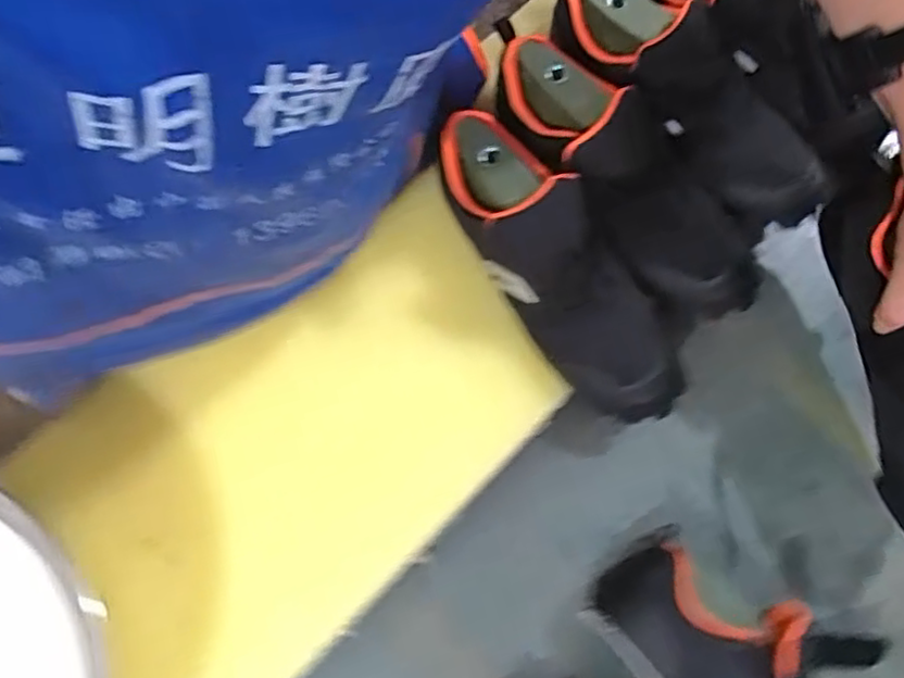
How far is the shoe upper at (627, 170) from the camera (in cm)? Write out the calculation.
Opposite edges: (502, 25), (743, 309)
Actual size ≈ 29.3 cm
Size in the image = √((743 - 502)² + (309 - 25)²) = 372 px
Focal length ≈ 730 px
Depth = focal length × actual size / size in the image = 730 × 29.3 / 372 = 57.5 cm
